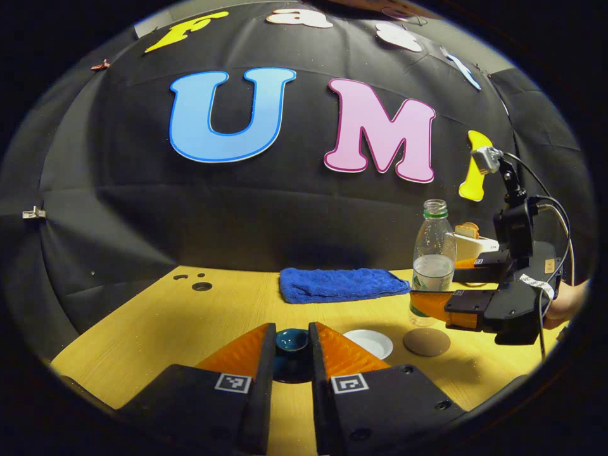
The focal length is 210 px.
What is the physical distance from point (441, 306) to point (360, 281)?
1.117 feet

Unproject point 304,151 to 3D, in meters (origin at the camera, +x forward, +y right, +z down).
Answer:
(0.473, 0.004, -0.216)

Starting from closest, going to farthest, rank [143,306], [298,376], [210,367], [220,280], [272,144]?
[210,367], [298,376], [143,306], [272,144], [220,280]

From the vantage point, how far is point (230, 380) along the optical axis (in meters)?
0.06

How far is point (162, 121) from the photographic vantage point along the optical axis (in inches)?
14.09

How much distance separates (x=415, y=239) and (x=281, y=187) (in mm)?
451

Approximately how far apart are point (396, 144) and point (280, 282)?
53.9 centimetres

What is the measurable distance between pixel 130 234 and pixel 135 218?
0.205 feet

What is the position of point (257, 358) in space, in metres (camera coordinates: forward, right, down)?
(0.087, -0.024, 0.081)

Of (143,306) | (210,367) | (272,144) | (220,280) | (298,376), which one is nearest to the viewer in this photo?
(210,367)

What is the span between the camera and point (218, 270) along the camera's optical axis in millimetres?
585

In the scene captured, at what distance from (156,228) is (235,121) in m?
0.41

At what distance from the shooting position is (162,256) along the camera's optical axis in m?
0.53

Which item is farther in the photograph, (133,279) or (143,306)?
(133,279)

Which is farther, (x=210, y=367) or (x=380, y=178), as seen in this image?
(x=380, y=178)

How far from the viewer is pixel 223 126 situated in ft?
1.33

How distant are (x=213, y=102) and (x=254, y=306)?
565 mm

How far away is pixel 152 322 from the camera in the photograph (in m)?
0.27

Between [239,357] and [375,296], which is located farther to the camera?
[375,296]

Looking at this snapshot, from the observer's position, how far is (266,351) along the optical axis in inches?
3.80

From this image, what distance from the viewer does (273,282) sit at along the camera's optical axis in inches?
21.43

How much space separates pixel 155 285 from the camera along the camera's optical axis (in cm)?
41.8

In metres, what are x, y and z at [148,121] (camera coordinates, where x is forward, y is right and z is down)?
(0.345, -0.401, -0.328)
